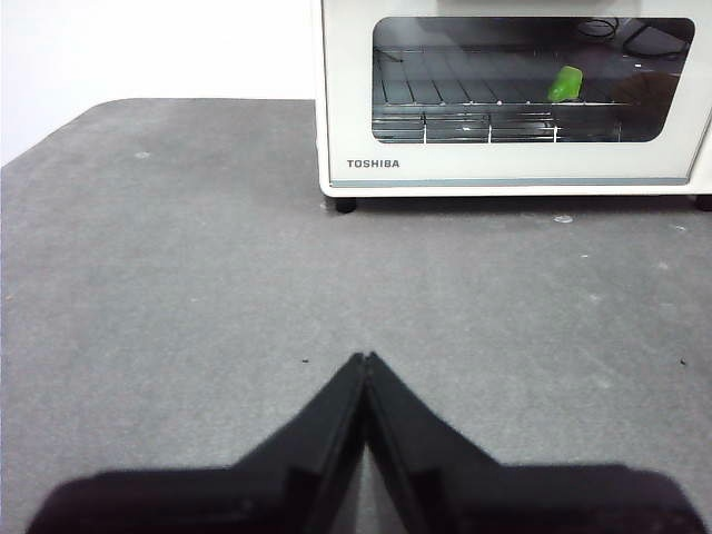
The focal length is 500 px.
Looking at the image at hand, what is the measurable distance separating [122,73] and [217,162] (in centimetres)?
30.6

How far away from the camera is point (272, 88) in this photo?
72.6 centimetres

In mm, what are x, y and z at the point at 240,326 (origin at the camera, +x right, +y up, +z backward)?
(-78, -37, -318)

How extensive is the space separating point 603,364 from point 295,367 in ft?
0.579

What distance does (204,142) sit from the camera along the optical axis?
579 mm

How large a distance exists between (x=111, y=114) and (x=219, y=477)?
72.4 centimetres

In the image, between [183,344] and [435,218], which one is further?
[435,218]

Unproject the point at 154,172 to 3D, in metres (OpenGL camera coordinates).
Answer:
(-0.211, 0.095, -0.507)

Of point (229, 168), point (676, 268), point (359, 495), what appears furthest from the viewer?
point (229, 168)

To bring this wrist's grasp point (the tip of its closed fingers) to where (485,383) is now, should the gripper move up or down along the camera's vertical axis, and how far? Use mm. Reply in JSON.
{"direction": "down", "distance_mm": 37}

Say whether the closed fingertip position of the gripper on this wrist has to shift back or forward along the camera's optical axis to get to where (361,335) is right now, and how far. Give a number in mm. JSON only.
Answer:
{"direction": "forward", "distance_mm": 178}

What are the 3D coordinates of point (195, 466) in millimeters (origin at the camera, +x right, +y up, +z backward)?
(-79, -93, -238)

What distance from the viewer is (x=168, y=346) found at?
0.303 meters

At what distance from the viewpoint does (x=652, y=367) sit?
0.289m

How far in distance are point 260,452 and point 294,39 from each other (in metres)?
0.700

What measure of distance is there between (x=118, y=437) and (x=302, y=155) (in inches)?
14.49

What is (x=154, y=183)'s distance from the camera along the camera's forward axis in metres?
0.490

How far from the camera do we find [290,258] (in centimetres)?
38.0

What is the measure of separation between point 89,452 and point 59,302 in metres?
0.135

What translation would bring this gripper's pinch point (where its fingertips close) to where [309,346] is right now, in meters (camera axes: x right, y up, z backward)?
(-0.033, -0.021, -0.170)

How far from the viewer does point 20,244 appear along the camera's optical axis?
398 mm

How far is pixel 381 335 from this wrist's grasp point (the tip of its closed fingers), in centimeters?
17.9

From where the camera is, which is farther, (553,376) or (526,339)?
(526,339)

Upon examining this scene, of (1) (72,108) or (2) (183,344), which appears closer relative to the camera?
(2) (183,344)

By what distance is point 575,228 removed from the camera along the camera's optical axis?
418 mm

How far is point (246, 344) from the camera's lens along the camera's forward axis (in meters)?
0.305

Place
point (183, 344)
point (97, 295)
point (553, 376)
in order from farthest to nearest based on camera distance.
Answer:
point (97, 295) → point (183, 344) → point (553, 376)
